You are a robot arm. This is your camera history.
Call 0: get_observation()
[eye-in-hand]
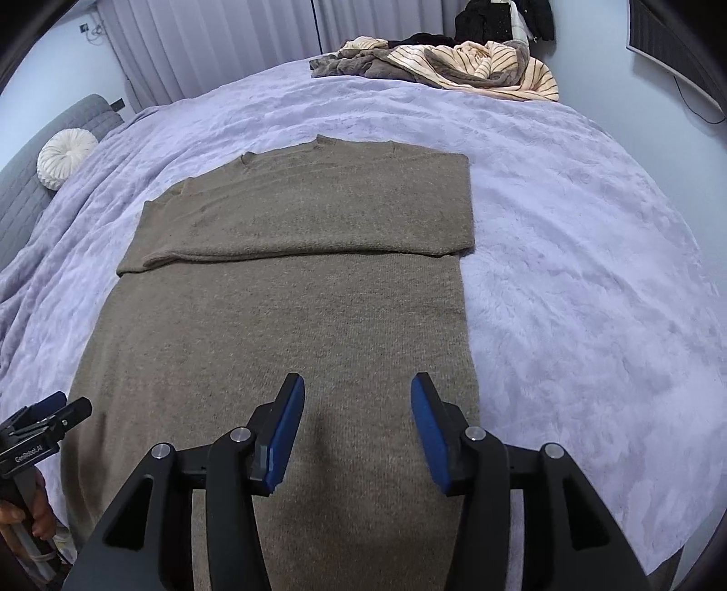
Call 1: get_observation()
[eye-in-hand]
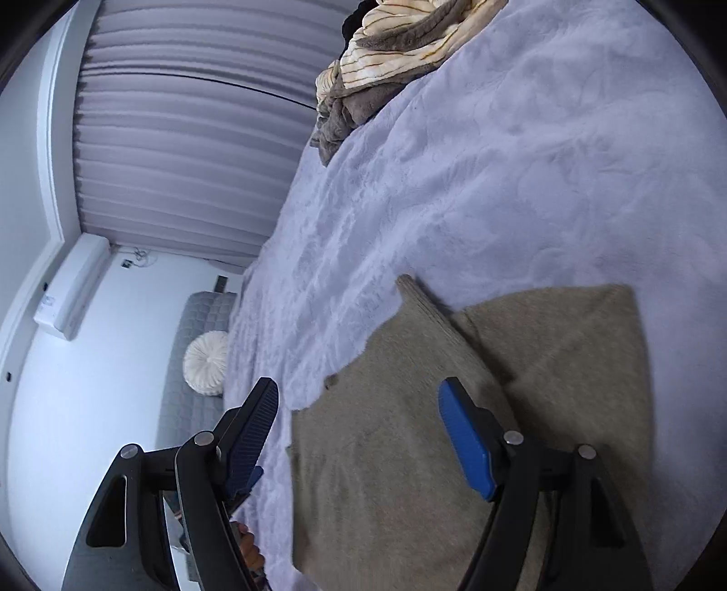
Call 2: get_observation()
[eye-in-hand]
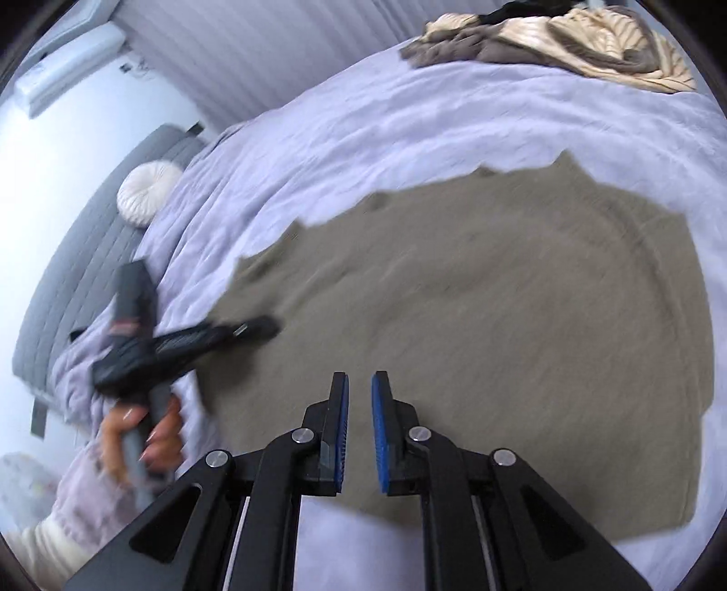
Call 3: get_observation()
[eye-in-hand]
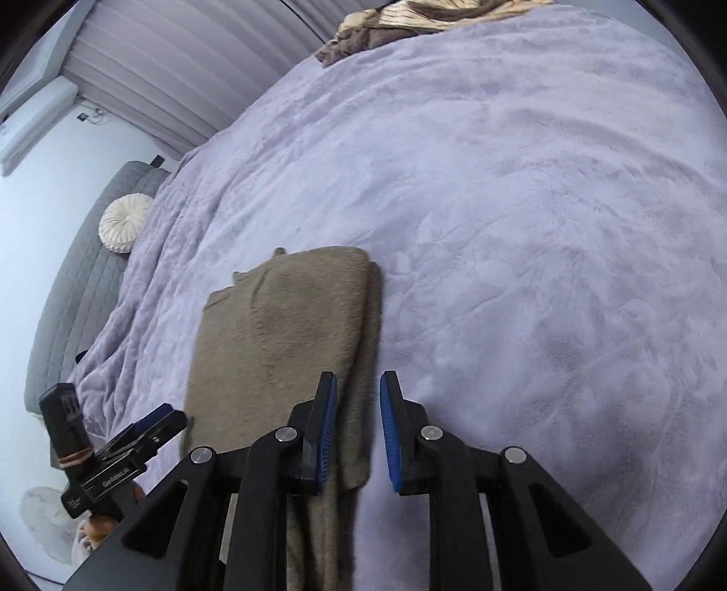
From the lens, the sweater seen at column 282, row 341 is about 18.3 cm away.
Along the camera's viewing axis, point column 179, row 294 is 53.1 cm out.
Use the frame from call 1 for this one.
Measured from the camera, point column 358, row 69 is 28.8 cm away.
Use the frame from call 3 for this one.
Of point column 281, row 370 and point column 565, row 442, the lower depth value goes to point column 565, row 442.
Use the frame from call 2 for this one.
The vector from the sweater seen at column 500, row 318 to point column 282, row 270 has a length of 24.0 cm.
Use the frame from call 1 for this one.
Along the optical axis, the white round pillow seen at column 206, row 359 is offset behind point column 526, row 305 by 121.8 cm.
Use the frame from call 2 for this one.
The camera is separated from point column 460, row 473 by 6.0 cm.
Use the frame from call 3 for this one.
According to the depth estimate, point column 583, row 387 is 9.3 cm from the camera.
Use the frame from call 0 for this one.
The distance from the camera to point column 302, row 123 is 41.0 cm.
